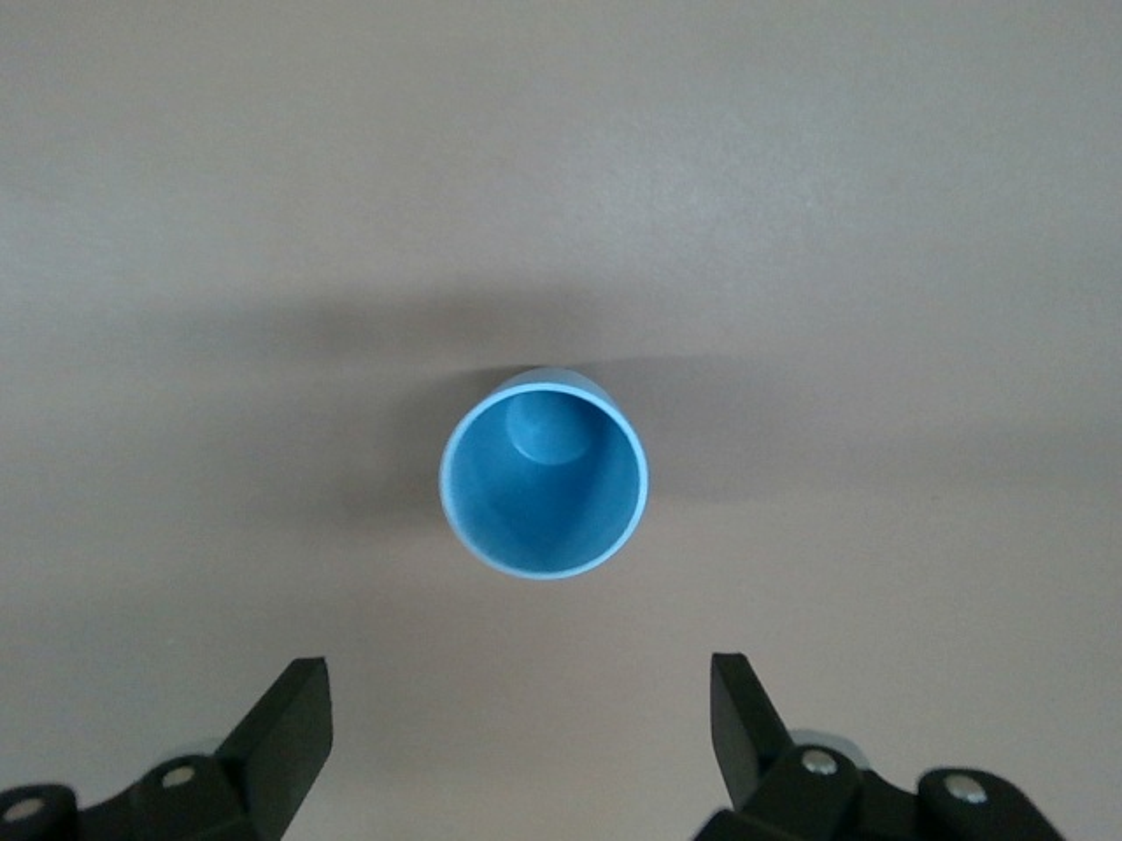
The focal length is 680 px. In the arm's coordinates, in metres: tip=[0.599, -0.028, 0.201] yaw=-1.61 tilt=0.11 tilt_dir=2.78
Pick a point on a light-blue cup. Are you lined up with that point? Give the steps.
Light-blue cup: at (544, 468)
Spot straight below the gripper: (554, 453)
Gap right in the picture ≈ -0.006 m
Gap up in the picture ≈ -0.007 m
Picture right, in the arm's axes = (cos(yaw), sin(yaw)) = (cos(-1.61), sin(-1.61)) = (-0.039, -0.999)
Picture up, in the arm's axes = (-sin(yaw), cos(yaw)) = (0.999, -0.039)
Move = gap right × picture right + gap up × picture up = -0.006 × (-0.039, -0.999) + (-0.007) × (0.999, -0.039) = (-0.007, 0.006) m
Goal = tip + move = (0.599, -0.028) + (-0.007, 0.006) = (0.592, -0.022) m
Distance to move = √((-0.007)² + 0.006²) = 0.009 m
Lined up (within 0.02 m)? 0.009 < 0.02, so yes
